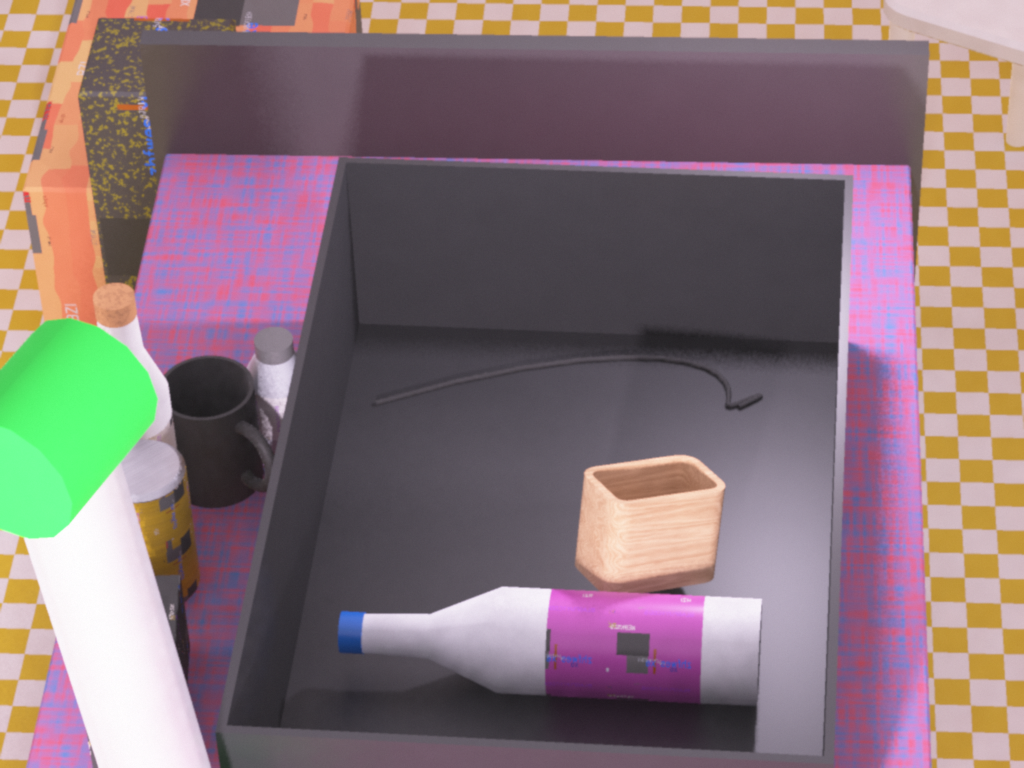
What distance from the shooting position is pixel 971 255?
405.0 cm

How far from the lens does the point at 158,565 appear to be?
2.454m

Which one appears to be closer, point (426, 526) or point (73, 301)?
point (426, 526)

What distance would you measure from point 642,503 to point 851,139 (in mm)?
574

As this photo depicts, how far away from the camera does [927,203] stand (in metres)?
4.126

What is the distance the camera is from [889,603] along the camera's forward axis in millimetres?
2474

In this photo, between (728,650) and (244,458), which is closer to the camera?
(728,650)

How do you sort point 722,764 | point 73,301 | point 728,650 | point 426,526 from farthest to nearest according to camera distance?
point 73,301
point 426,526
point 728,650
point 722,764

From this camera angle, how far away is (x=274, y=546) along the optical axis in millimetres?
2341

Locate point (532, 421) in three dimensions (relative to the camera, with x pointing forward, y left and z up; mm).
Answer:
(2628, -16, -29)

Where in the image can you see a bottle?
(581, 644)

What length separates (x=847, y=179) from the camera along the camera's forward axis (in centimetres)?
257.3

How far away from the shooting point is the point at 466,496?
2.568m

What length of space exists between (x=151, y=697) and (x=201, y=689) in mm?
396

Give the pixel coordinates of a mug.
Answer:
(218, 430)

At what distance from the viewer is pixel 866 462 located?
2586 mm

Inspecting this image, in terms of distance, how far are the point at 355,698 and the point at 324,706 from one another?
23 mm

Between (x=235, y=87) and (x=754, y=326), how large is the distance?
19.80 inches

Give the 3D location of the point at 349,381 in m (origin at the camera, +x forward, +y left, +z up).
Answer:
(2.669, 0.130, 0.002)
